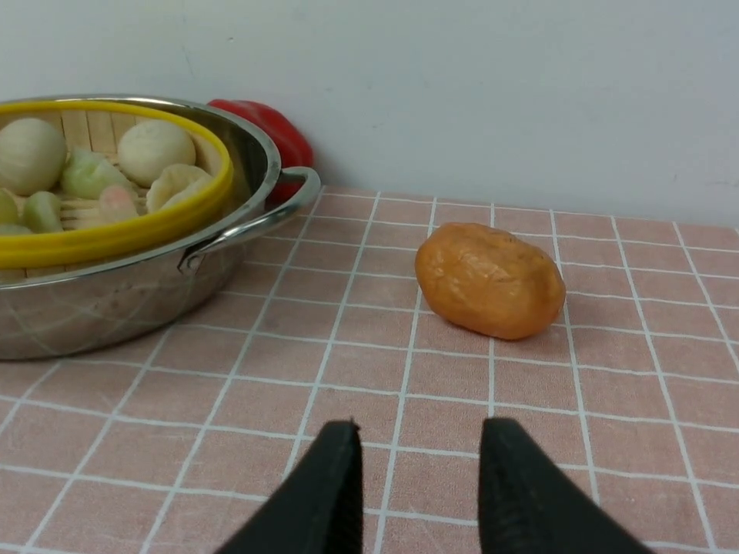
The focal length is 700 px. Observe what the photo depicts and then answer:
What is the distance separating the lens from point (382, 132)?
589 mm

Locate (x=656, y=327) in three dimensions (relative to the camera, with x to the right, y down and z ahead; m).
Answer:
(0.185, 0.033, 0.444)

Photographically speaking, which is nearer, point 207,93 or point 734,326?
point 734,326

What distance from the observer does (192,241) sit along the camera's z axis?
1.237 feet

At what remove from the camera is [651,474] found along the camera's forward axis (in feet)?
1.112

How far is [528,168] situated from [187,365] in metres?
0.327

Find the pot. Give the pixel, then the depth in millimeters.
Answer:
[85, 308], 371 millimeters

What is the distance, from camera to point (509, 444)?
0.335 ft

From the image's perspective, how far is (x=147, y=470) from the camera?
0.340 m

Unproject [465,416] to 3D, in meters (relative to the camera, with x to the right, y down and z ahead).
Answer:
(0.052, 0.075, 0.372)

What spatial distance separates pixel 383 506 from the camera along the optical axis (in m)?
0.322

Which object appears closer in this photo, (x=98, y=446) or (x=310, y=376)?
(x=98, y=446)

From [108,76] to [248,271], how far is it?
0.247 metres

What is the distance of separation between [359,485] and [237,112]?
50.2 centimetres

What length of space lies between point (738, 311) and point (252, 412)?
1.073 ft

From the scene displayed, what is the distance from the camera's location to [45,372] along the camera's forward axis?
397 mm

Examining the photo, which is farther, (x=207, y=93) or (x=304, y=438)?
(x=207, y=93)

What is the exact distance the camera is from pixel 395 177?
60.9cm
